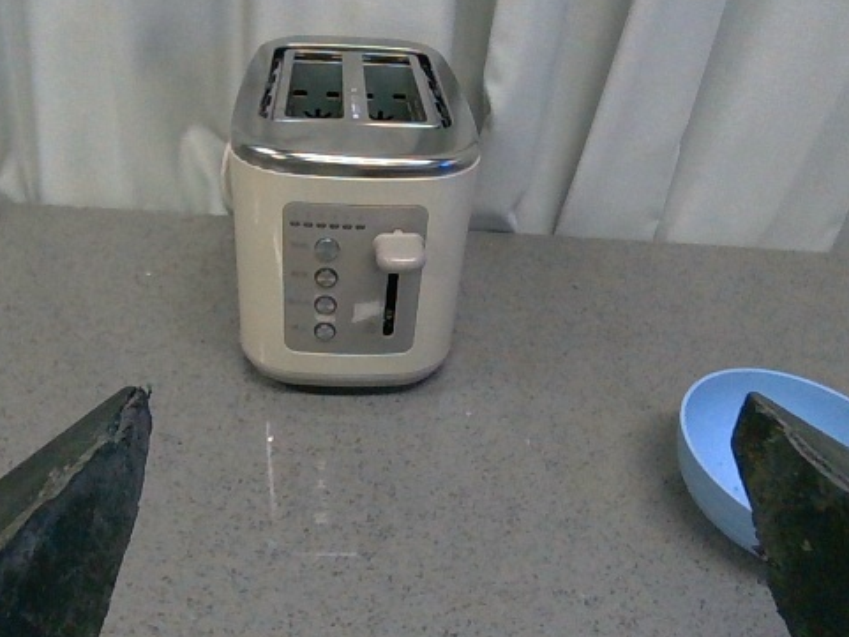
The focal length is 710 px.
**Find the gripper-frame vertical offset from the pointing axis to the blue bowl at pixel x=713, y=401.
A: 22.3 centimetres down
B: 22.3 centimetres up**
A

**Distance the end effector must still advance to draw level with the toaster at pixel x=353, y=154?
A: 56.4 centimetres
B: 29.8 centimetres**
B

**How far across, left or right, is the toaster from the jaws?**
1.9 centimetres left

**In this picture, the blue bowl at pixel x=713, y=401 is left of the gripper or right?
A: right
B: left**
A

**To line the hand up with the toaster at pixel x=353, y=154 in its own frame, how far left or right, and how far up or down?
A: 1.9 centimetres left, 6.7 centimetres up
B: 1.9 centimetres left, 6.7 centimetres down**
B

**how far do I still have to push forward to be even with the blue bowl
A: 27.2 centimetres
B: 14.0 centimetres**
A

